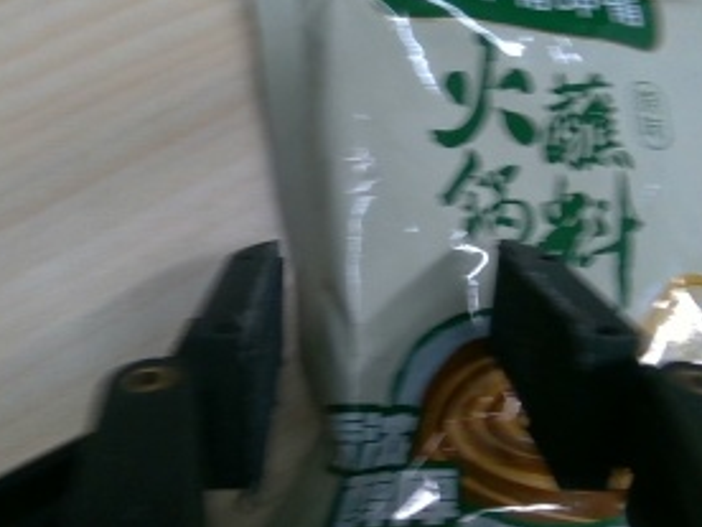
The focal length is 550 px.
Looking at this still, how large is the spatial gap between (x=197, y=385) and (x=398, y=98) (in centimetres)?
7.8

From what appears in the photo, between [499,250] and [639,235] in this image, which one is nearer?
[499,250]

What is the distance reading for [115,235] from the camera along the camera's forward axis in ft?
0.39

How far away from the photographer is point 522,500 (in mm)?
99

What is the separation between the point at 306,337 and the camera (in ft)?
0.36

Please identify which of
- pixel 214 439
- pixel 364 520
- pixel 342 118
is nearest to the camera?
pixel 214 439

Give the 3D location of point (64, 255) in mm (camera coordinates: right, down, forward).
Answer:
(-61, -2, 116)

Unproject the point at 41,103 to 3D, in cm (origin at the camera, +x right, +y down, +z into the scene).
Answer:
(-7.1, -3.7, 12.4)

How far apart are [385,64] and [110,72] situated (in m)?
0.07

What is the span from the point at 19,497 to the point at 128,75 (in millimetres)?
99

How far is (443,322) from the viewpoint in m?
0.10

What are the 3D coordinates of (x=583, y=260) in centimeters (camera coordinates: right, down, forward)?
(4.9, -0.1, 11.8)

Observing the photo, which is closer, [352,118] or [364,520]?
[364,520]

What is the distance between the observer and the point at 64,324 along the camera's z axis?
113 mm

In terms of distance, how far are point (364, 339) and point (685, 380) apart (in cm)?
5.3

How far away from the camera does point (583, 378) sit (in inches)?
2.72

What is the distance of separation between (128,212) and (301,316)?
0.04 meters

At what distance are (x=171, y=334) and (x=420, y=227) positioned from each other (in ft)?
0.18

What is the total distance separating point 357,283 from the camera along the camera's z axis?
0.351 feet

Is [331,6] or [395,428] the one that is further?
[331,6]

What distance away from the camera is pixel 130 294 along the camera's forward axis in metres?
0.12

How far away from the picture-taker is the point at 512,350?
86mm

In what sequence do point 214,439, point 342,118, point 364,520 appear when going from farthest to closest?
point 342,118
point 364,520
point 214,439
